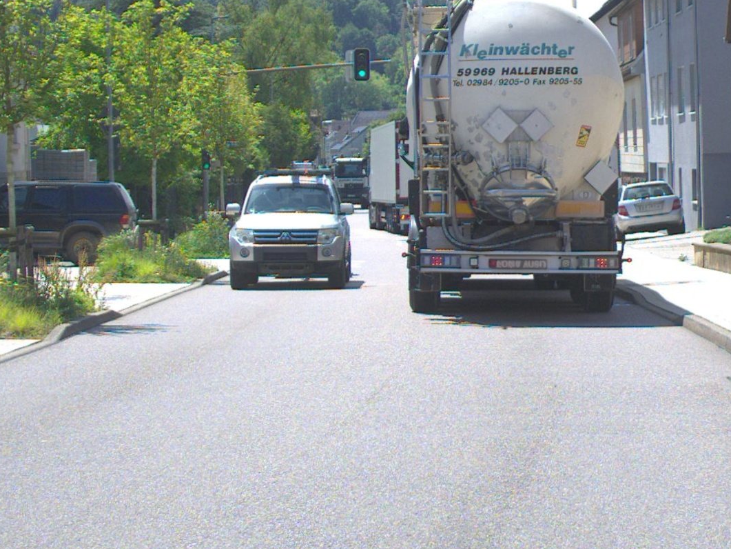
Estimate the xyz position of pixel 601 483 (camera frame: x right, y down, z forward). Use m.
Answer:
(1.22, 1.07, 12.16)

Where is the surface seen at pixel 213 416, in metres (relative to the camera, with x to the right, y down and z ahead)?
(-1.00, 0.93, 15.63)

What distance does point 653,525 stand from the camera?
10.7 meters

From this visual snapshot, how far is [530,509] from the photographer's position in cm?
1119

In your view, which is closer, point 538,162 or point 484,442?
point 484,442

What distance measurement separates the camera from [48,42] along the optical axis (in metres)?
26.9

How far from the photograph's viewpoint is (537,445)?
45.7 feet

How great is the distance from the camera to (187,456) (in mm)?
13375

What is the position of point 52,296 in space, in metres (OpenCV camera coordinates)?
(-3.43, 0.25, 26.14)

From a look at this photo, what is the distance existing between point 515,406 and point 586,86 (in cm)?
1058

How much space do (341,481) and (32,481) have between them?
1616 millimetres

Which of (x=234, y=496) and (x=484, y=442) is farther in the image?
(x=484, y=442)

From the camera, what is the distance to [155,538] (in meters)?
10.2

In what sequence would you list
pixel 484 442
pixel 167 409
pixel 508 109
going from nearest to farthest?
pixel 484 442 → pixel 167 409 → pixel 508 109

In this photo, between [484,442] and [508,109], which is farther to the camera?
[508,109]

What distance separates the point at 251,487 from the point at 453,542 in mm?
1944

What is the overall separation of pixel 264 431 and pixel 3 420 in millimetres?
2018

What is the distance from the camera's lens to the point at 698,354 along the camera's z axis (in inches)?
829

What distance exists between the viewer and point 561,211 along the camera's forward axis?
88.0ft

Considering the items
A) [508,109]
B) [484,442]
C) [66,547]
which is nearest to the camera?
[66,547]

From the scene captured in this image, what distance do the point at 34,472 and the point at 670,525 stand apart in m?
3.72

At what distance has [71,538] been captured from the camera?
10.4 metres

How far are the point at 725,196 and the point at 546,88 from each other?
3422 centimetres
